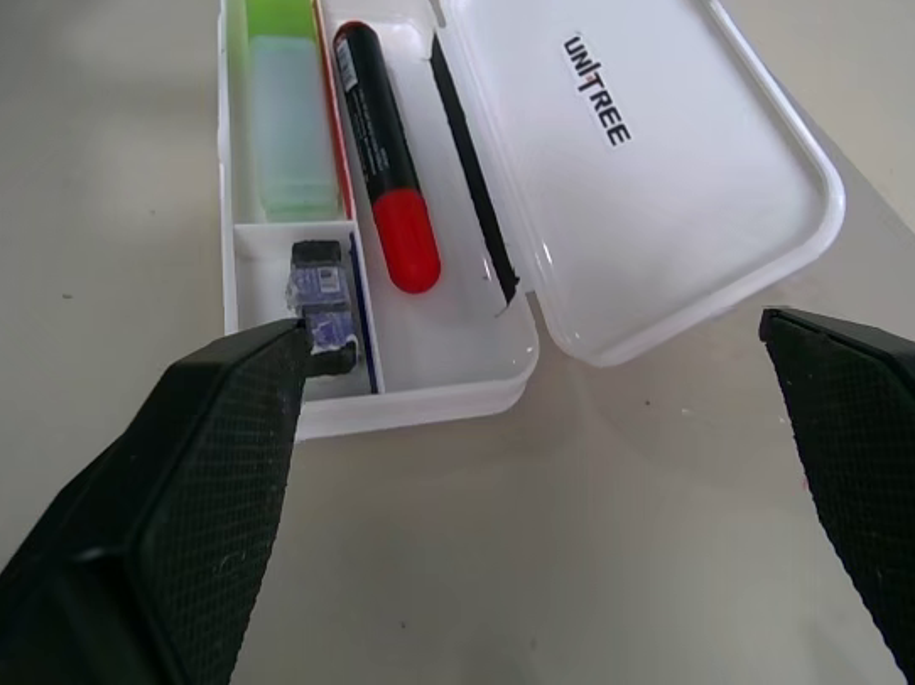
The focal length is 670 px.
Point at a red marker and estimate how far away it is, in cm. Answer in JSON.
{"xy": [380, 152], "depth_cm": 22.6}
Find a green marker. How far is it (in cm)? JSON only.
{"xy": [286, 97], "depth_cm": 24.4}
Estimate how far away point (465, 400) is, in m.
0.184
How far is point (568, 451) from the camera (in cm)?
19.1
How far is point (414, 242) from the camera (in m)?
0.210
